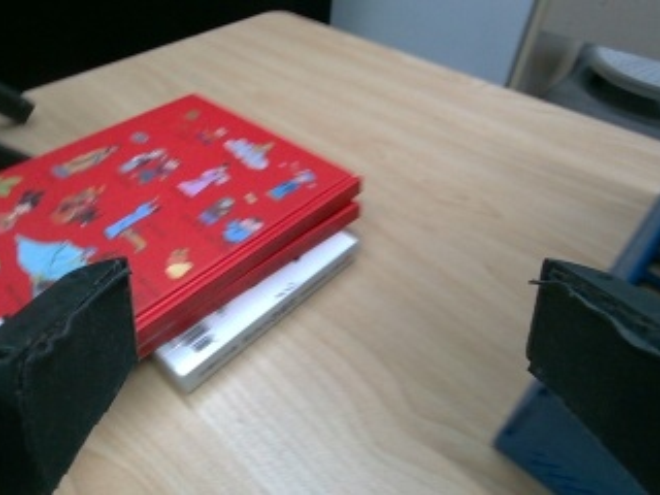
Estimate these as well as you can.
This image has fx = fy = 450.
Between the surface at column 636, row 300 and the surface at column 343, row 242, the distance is 20.0 cm.
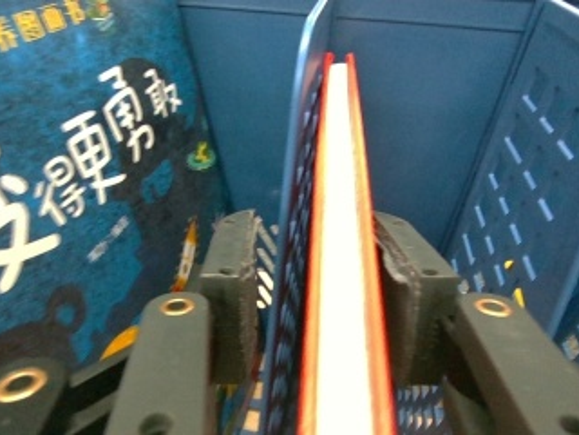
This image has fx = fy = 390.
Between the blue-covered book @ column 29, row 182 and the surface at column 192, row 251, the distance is 9.7 cm.
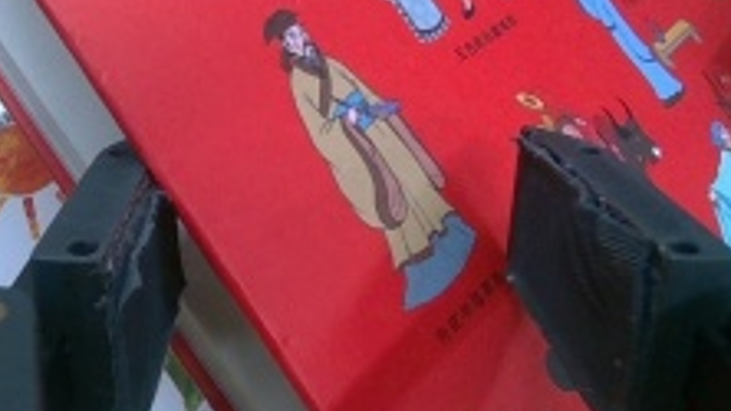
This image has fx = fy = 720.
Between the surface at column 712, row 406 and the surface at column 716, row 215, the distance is 7.5 cm.
